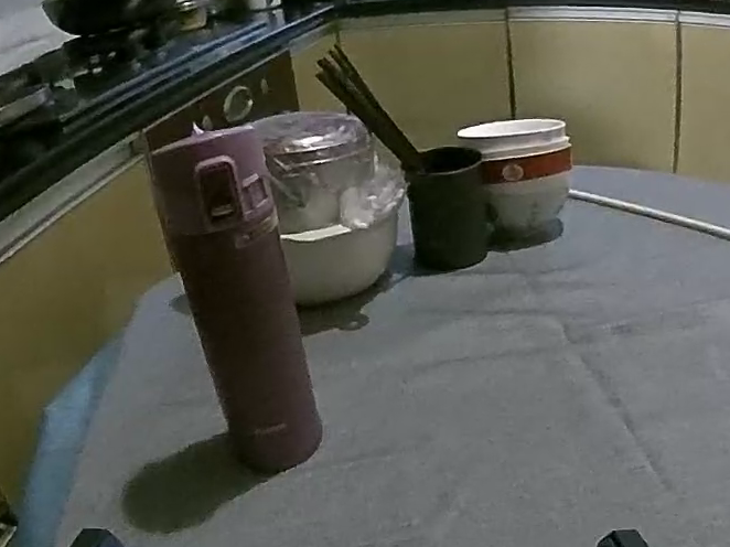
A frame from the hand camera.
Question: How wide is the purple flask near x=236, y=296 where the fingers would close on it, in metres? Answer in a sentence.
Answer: The estimated width of the purple flask near x=236, y=296 is 0.061 metres.

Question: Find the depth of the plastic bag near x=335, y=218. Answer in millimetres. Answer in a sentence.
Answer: In camera coordinates, the plastic bag near x=335, y=218 has a depth of 563 millimetres.

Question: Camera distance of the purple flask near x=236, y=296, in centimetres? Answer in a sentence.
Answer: In camera coordinates, the purple flask near x=236, y=296 has a depth of 37.8 centimetres.

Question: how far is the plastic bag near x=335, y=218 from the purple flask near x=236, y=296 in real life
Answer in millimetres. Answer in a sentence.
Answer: The distance from the purple flask near x=236, y=296 to the plastic bag near x=335, y=218 is 209 millimetres.

